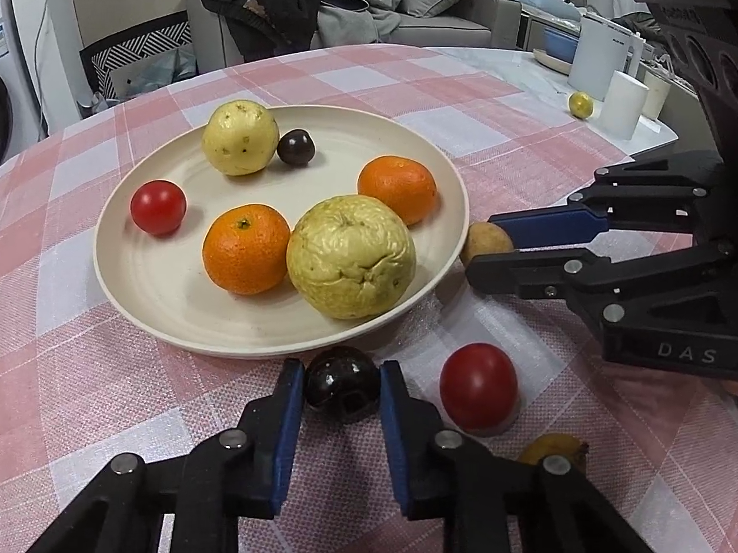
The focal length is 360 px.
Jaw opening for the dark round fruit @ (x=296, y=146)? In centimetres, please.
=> Just about 2.4 cm.
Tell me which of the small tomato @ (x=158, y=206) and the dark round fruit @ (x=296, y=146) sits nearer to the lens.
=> The small tomato is the nearer one.
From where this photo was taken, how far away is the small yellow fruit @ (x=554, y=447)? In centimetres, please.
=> It's roughly 10.1 cm from the lens.
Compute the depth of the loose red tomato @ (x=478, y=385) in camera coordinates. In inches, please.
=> It's 4.3 in away.
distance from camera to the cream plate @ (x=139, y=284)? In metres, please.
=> It's roughly 0.158 m from the lens.
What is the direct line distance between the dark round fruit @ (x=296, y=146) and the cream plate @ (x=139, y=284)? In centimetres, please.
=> Close to 12.5 cm.
